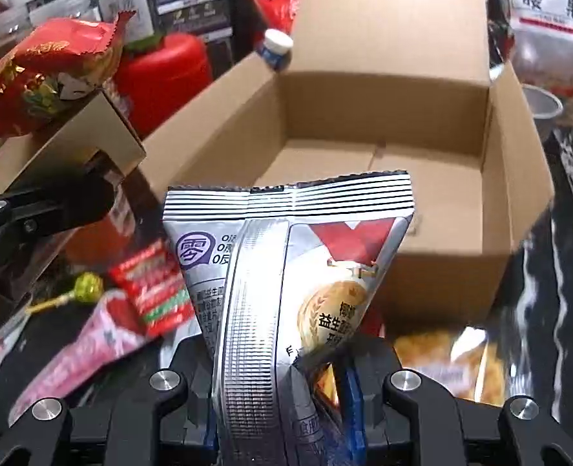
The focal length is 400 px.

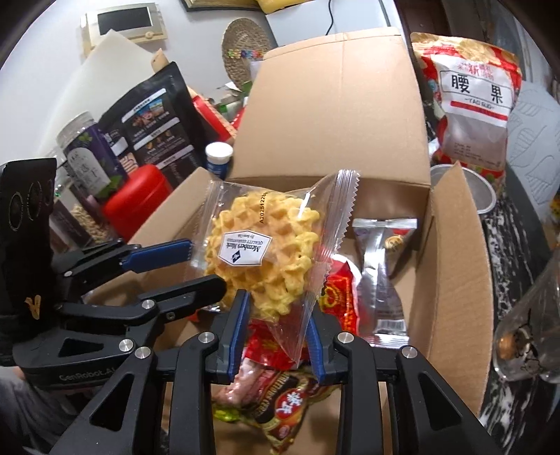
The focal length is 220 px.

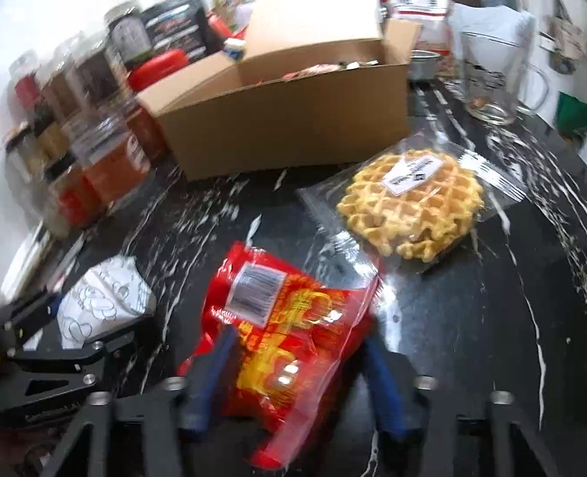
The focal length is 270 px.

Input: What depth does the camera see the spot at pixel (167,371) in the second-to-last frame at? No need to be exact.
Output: 6 cm, roughly.
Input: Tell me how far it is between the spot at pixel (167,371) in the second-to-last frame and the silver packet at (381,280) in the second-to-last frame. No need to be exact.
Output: Just about 15 cm.
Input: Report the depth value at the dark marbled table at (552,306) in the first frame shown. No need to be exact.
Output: Somewhere near 25 cm.
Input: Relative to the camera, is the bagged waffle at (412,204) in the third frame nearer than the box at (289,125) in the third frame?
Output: yes
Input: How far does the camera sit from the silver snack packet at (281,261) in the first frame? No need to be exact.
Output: That's 9 cm.
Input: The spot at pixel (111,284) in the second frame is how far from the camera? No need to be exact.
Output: 16 cm.
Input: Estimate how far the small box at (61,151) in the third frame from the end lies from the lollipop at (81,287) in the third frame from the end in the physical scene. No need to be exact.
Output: About 22 cm apart.
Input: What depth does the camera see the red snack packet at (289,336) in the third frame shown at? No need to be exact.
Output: That's 11 cm.
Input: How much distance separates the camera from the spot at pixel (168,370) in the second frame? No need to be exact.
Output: About 6 cm.
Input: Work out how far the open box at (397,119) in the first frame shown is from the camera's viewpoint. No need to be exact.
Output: Approximately 41 cm.
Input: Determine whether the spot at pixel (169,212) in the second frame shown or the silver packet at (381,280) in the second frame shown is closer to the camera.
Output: That's the silver packet at (381,280) in the second frame shown.
